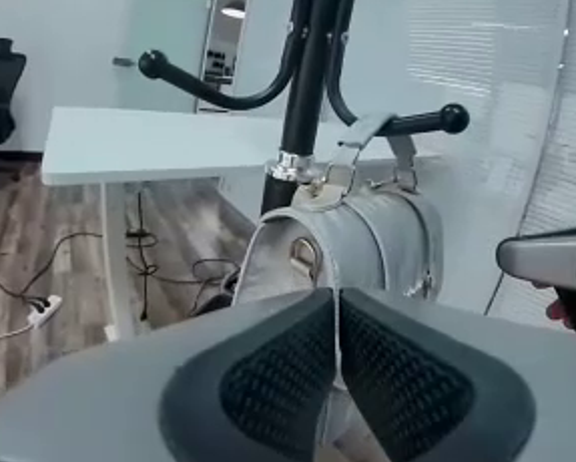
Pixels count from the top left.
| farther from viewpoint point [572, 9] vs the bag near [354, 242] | point [572, 9] |
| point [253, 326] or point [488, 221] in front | point [253, 326] |
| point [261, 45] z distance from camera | 1.908 m |
